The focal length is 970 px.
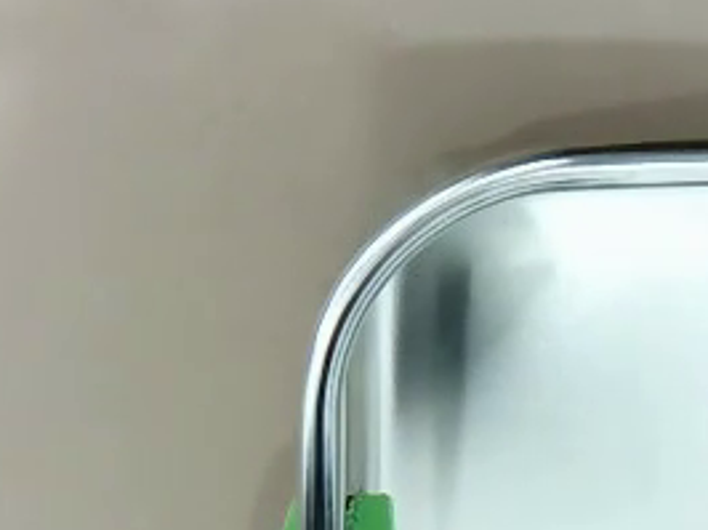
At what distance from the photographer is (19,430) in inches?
7.05

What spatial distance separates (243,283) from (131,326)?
0.022 metres

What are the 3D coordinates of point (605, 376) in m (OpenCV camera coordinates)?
(0.047, 0.021, 0.176)

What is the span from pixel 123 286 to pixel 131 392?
2.1 centimetres

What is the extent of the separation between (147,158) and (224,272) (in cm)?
2.5

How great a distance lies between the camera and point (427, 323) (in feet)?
0.566

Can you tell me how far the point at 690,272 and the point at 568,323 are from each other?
0.025 metres

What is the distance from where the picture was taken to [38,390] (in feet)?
0.579

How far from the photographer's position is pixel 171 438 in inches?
7.09

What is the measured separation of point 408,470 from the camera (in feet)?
0.594

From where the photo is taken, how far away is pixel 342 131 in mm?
163

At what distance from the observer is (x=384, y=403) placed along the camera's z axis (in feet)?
0.580

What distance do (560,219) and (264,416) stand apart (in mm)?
65

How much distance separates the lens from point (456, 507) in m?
0.184

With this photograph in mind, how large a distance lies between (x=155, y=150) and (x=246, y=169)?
0.053 ft

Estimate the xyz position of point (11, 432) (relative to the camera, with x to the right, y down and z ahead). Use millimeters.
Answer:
(-67, 33, 179)

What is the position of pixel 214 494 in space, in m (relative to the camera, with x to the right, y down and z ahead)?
(-0.027, 0.045, 0.184)

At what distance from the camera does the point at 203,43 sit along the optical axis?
0.158m
